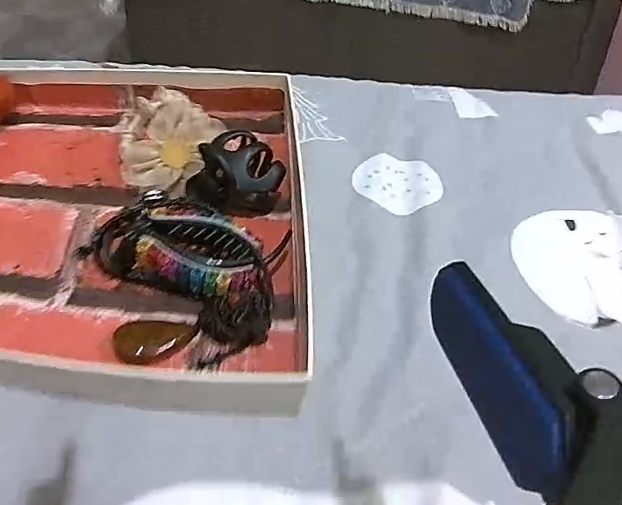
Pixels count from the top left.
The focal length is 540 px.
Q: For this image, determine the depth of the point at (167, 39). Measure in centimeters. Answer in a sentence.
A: Along the camera's viewing axis, the point at (167, 39) is 143.9 centimeters out.
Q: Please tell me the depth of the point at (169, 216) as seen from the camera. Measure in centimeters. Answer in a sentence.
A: The point at (169, 216) is at a depth of 26.3 centimeters.
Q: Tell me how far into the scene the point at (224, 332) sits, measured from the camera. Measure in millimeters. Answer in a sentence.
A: The camera is separated from the point at (224, 332) by 253 millimeters.
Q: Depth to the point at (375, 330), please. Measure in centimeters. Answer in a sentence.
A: In this image, the depth of the point at (375, 330) is roughly 26.9 centimeters.
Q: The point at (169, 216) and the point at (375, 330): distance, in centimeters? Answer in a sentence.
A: The Euclidean distance from the point at (169, 216) to the point at (375, 330) measures 11.7 centimeters.
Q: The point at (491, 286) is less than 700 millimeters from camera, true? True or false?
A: true
